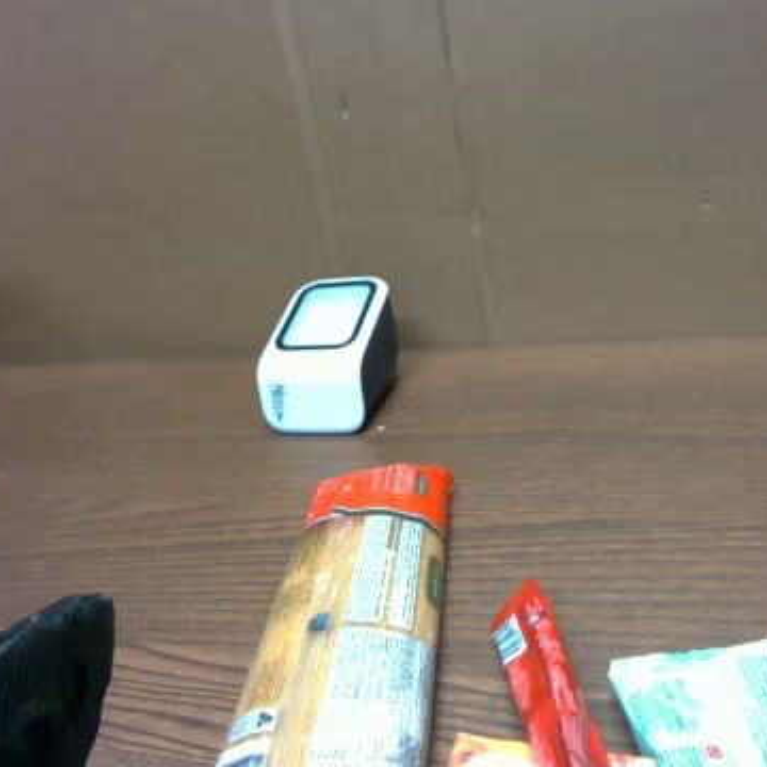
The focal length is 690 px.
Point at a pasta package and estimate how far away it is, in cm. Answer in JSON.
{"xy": [333, 706], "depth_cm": 26.8}
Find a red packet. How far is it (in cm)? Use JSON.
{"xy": [565, 736], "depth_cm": 24.4}
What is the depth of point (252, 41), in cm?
59.0
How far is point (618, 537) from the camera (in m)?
0.383
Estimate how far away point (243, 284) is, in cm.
70.9
